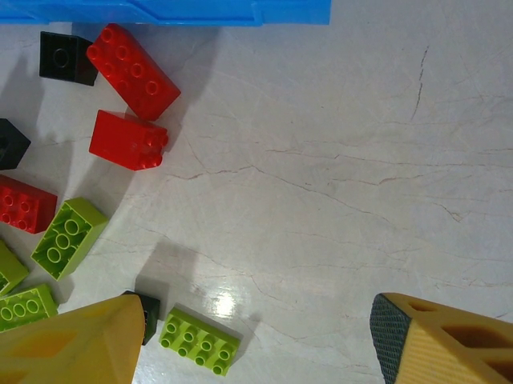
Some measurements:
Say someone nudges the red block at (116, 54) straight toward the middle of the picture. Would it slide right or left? Right.
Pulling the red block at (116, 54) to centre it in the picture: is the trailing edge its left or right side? Left.
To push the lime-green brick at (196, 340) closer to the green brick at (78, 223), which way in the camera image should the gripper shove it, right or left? Left.
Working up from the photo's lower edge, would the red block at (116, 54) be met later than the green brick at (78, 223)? Yes.
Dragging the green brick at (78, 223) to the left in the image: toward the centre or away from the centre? Away from the centre.
